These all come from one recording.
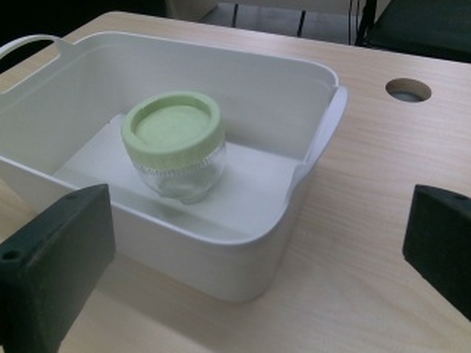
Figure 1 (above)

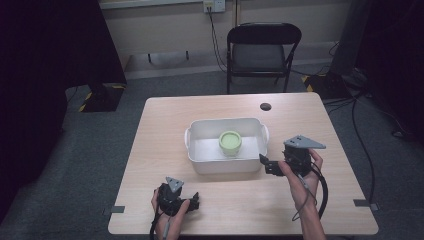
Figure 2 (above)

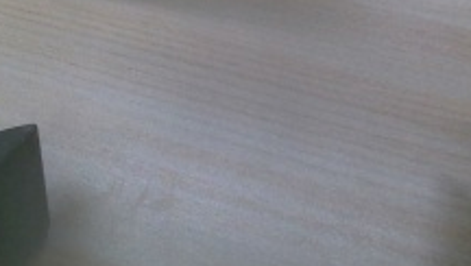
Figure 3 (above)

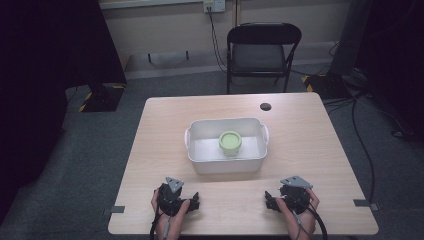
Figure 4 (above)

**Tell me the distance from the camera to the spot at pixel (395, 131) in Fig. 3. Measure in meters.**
0.114 m

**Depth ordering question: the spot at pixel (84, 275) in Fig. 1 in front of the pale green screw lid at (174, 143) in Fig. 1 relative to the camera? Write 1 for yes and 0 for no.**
1

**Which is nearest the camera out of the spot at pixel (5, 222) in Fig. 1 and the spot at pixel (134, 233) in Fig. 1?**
The spot at pixel (134, 233) in Fig. 1

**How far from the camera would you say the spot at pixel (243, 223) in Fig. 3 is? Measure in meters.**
0.104 m

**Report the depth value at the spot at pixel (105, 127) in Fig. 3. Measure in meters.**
0.112 m

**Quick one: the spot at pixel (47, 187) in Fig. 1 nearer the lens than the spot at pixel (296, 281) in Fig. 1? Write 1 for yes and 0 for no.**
1

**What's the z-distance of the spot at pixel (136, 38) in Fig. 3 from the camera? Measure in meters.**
0.123 m

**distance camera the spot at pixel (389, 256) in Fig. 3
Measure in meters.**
0.102 m

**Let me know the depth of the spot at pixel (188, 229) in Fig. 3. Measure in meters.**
0.103 m

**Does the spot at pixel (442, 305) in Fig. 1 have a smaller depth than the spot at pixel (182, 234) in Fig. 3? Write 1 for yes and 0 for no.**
0

